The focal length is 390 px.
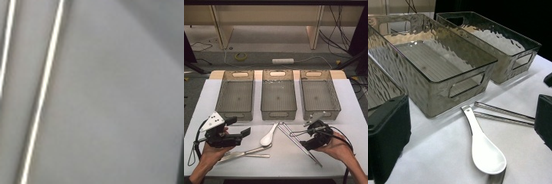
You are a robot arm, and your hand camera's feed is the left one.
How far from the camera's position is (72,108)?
17.3 centimetres

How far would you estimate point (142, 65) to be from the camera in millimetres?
187

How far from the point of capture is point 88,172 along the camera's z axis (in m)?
0.17

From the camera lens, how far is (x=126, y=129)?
6.88 inches

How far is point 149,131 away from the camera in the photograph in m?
0.18

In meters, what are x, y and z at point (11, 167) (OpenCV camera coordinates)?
(-0.034, 0.032, 0.159)

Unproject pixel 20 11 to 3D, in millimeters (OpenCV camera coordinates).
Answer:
(-34, -38, 184)

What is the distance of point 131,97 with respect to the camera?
7.11 inches

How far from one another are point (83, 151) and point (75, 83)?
0.03 meters

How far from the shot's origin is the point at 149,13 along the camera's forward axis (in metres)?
0.20

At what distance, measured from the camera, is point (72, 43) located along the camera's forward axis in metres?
0.18

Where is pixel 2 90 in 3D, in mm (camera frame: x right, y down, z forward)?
(-40, -1, 169)

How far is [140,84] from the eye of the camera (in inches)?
7.22
